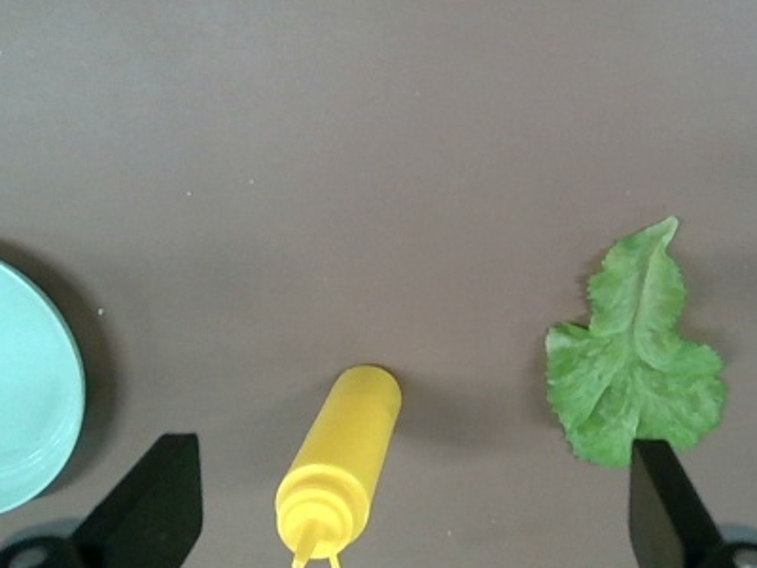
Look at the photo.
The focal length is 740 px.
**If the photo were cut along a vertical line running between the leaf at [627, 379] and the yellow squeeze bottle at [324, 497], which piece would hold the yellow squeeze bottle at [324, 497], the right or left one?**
left

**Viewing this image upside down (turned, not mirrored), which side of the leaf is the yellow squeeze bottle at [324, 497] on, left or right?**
right

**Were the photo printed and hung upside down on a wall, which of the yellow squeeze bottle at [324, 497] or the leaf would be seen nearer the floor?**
the leaf

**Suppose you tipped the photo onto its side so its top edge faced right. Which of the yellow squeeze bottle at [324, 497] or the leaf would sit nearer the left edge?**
the yellow squeeze bottle

